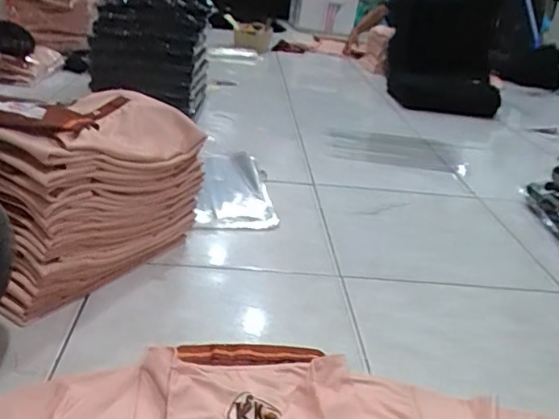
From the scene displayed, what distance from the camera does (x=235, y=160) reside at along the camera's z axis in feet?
4.346

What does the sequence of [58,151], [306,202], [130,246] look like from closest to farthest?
[58,151], [130,246], [306,202]

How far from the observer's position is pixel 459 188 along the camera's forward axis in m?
1.379

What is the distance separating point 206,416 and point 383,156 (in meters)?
1.174

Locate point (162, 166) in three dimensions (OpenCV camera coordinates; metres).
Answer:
(-0.182, -0.067, 0.824)

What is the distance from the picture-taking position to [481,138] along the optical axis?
6.565 ft

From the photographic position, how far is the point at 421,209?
121.5 centimetres

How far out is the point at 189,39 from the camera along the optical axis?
64.50 inches

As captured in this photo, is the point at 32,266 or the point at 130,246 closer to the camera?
the point at 32,266

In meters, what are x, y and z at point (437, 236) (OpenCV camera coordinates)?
(0.325, 0.056, 1.115)

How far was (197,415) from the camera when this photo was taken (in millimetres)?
572

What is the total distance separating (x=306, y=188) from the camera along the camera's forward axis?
1223 mm

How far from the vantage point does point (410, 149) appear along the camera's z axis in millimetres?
1608

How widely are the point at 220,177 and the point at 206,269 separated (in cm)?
39.8

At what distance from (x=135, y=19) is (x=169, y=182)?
975 mm

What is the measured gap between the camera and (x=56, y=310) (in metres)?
0.748

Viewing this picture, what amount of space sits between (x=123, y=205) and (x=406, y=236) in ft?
1.932

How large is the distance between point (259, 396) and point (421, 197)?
81.0 cm

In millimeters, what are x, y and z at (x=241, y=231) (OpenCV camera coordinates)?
(-73, 43, 1029)

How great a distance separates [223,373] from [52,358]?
0.710 feet

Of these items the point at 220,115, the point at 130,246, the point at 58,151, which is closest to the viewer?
the point at 58,151
